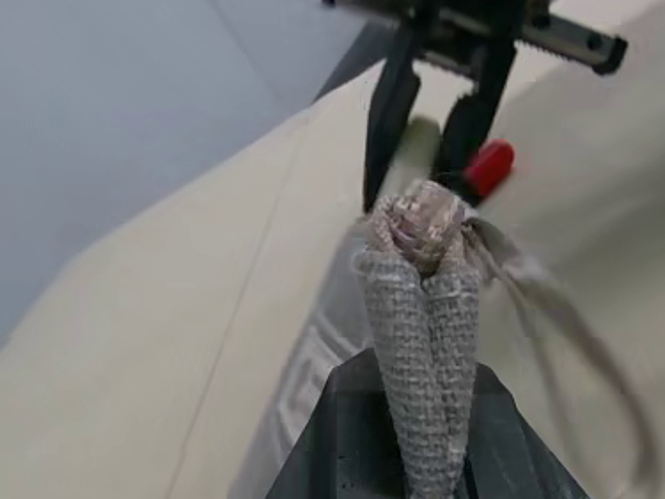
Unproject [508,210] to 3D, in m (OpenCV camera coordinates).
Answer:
(0.065, -0.014, 0.260)

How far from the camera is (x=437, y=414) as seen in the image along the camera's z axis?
65 mm

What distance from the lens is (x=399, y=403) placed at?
2.60 inches

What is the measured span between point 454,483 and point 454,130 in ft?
0.71

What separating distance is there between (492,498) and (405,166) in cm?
21.7

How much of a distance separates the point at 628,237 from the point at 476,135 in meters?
0.07

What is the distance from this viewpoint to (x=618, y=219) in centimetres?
23.8

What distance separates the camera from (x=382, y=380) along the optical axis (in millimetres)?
76

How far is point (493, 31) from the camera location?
24.5cm

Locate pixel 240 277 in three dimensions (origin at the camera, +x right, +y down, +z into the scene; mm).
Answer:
(-58, 18, 439)

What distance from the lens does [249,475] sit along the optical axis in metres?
0.26

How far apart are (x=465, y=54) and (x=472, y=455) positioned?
0.21 meters

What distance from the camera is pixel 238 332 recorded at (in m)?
0.38

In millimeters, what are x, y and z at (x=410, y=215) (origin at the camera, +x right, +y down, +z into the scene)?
(8, -4, 76)

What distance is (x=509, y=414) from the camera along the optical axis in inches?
2.81

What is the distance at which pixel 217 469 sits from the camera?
0.28 m
